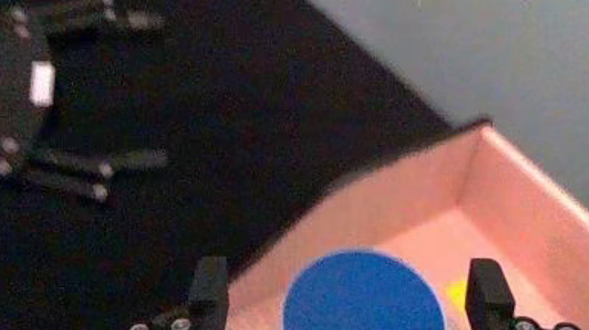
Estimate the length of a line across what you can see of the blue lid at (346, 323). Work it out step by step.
True size: about 5.1 cm
Edges: (283, 323), (444, 323)
Apparent size = 444 - 283 = 161 px
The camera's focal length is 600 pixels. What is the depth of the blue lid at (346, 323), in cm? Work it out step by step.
Distance = focal length * true size / apparent size = 600 * 5.1 / 161 = 19.0 cm
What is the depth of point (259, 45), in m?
0.546
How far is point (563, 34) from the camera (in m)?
0.367
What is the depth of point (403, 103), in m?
0.501
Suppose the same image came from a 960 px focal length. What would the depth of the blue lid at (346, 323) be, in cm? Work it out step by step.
Distance = focal length * true size / apparent size = 960 * 5.1 / 161 = 30.4 cm
